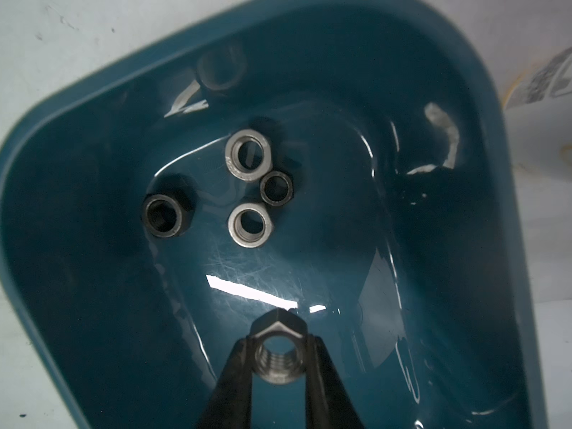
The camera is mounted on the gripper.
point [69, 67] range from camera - 13 centimeters
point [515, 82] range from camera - 12 centimeters
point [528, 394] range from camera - 8 centimeters
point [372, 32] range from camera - 7 centimeters
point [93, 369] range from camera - 10 centimeters
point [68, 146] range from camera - 8 centimeters
